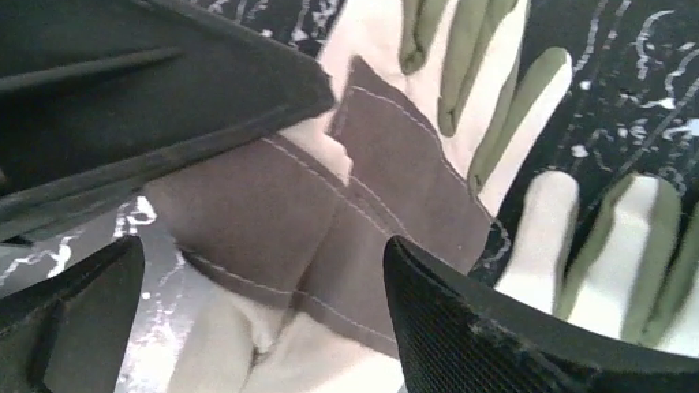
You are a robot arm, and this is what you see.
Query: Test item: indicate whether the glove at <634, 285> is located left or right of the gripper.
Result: Easy: right.
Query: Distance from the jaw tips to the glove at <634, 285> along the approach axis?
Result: Approx. 4.5 centimetres.
